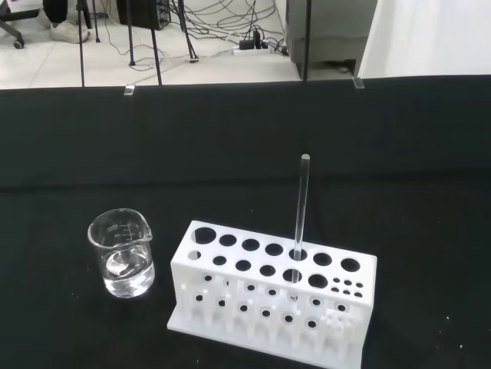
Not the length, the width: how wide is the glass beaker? 6.3 cm or so.
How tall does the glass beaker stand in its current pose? I'd say 9.8 cm.
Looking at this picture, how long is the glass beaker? Estimated 11.2 cm.
